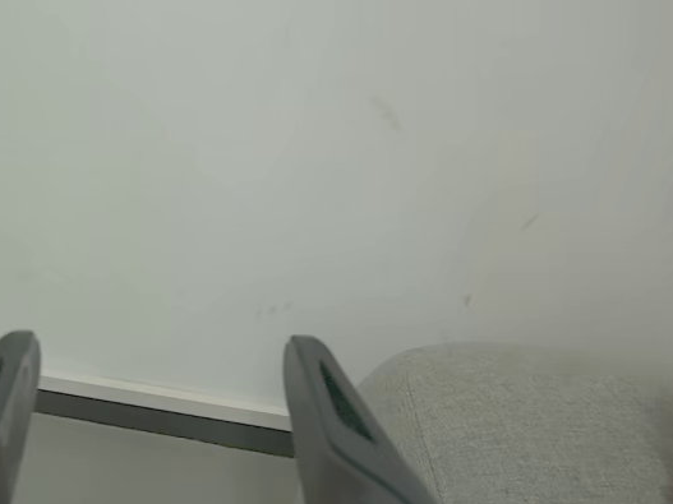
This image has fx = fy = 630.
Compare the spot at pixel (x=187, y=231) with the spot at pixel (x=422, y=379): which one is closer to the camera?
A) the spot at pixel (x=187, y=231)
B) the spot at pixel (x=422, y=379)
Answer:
B
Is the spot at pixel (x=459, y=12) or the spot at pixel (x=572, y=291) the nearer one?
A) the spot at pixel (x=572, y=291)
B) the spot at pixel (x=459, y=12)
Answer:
B
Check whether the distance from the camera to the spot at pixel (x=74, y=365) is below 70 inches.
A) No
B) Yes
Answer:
B
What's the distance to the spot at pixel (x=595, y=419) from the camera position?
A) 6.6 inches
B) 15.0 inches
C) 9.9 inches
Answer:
B
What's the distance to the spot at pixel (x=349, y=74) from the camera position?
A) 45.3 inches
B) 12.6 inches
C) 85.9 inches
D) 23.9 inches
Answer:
D
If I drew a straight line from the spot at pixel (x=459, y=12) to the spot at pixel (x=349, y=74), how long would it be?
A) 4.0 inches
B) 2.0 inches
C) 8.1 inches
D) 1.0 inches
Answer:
A
